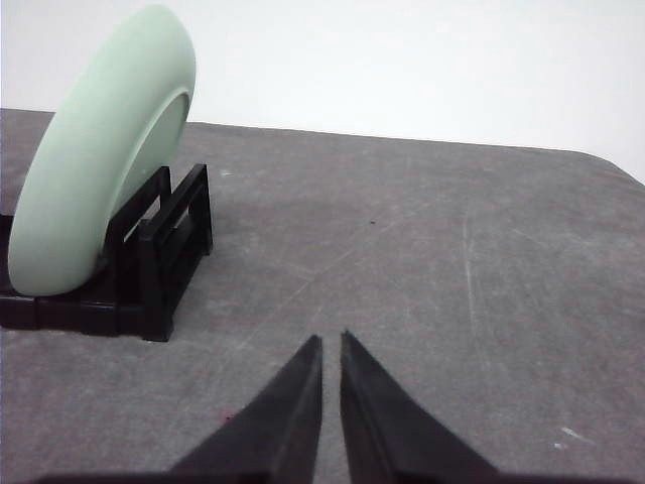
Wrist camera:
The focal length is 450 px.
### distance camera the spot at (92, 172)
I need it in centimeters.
About 22.1 centimeters.

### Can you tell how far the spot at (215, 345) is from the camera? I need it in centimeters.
About 29.8 centimeters.

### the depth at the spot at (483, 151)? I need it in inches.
About 27.0 inches.

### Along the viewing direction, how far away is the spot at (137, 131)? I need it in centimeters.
About 23.8 centimeters.

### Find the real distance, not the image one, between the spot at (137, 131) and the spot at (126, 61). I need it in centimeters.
About 3.4 centimeters.

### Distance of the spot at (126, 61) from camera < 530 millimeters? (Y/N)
Y.

